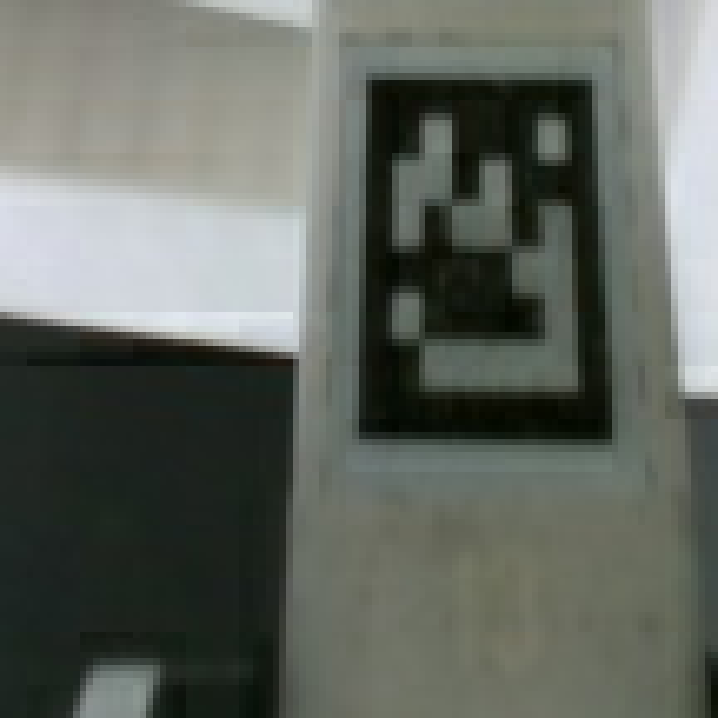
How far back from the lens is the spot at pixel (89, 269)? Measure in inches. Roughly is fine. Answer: ~7 inches.
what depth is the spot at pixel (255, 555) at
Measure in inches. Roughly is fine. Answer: ~10 inches.
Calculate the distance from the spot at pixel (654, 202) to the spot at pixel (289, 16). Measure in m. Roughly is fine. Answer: ~0.07 meters.
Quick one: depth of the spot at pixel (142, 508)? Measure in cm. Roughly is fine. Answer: ~26 centimeters.
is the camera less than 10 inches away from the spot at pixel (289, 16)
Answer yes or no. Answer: Yes.
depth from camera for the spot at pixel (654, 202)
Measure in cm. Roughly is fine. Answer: ~8 centimeters.
